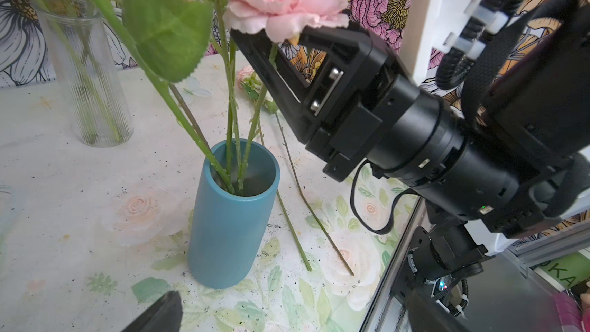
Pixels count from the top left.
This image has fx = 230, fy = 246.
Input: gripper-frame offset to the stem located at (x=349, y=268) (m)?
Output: Right 0.098 m / down 0.259 m / forward 0.252 m.
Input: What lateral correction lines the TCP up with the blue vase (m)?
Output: Left 0.064 m.
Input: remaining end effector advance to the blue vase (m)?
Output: Roughly 0.114 m.
